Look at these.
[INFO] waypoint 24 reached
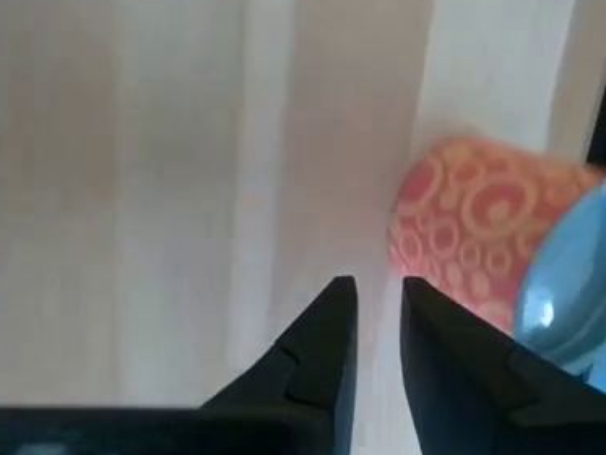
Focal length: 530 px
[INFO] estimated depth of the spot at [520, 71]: 7.0 inches
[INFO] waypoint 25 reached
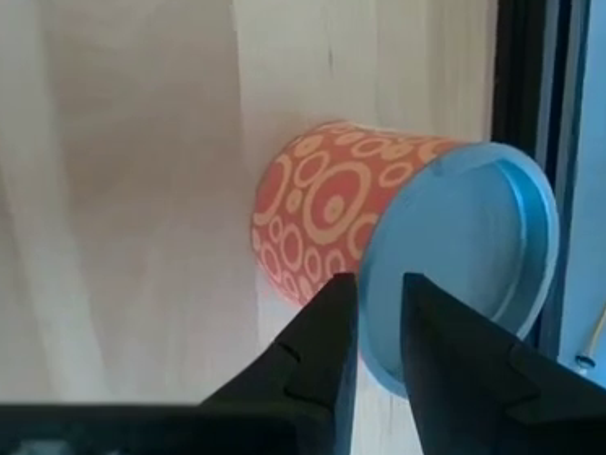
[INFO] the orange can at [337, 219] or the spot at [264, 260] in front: the orange can at [337, 219]
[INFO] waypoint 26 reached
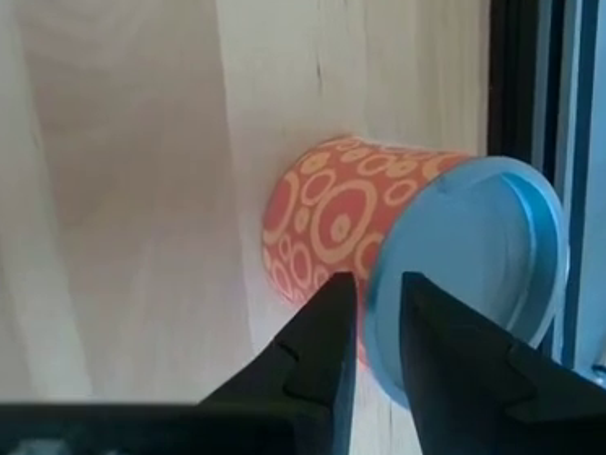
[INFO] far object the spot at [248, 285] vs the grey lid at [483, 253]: the spot at [248, 285]
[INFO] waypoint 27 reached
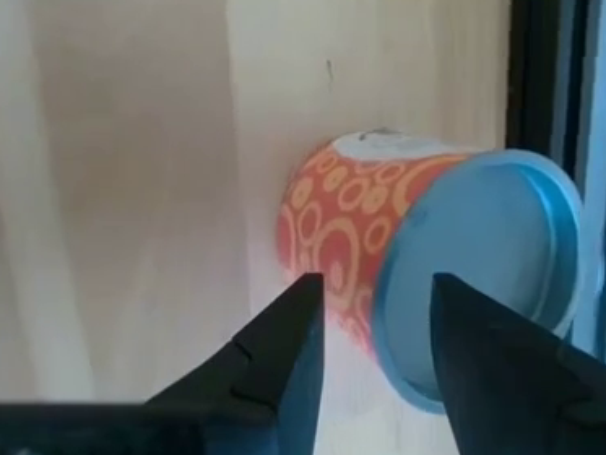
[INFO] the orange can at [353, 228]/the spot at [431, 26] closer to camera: the orange can at [353, 228]
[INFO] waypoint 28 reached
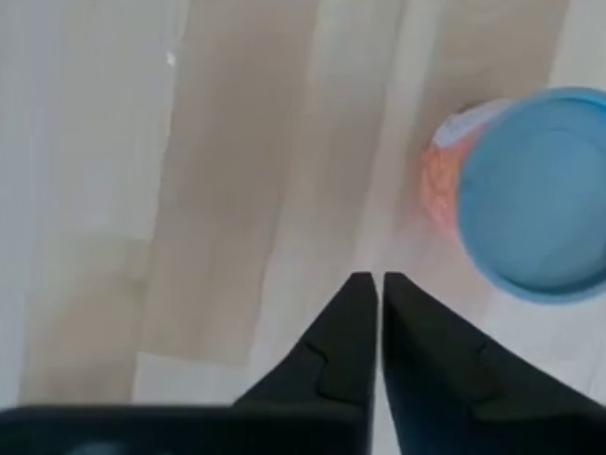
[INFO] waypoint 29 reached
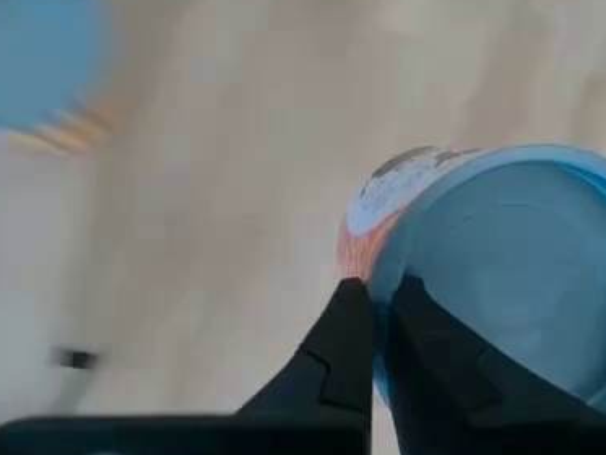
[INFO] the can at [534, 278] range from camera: 4.2 inches
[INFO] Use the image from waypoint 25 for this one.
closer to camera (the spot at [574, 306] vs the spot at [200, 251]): the spot at [200, 251]
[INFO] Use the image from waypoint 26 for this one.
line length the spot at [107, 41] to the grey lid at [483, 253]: 4.0 inches
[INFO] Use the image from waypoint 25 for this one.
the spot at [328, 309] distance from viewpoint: 3.4 inches
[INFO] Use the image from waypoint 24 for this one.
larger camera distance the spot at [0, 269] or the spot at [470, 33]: the spot at [470, 33]
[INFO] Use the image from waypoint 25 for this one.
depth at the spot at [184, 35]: 5.2 inches
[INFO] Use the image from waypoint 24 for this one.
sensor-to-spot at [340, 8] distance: 5.5 inches
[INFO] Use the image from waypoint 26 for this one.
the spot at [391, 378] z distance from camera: 4.3 inches
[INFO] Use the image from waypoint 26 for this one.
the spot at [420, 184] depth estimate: 4.2 inches
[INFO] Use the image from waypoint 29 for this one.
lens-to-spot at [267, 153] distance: 15.7 inches
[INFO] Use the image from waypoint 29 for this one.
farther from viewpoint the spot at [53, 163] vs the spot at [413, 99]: the spot at [413, 99]
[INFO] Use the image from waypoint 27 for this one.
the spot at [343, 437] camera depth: 7.2 inches
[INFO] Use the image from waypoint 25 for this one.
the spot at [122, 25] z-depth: 4.9 inches
